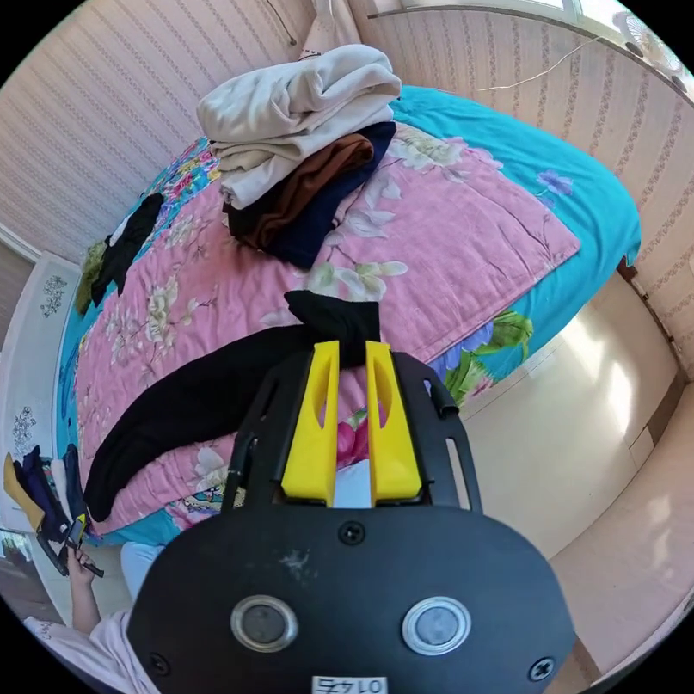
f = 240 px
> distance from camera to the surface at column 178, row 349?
Approx. 401 millimetres.
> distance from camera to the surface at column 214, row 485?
Approx. 322 millimetres.
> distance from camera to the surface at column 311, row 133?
Approx. 249 millimetres.
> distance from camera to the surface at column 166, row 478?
Approx. 340 millimetres.
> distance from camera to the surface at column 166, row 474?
Approx. 342 millimetres.
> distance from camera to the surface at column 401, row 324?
Approx. 283 millimetres.
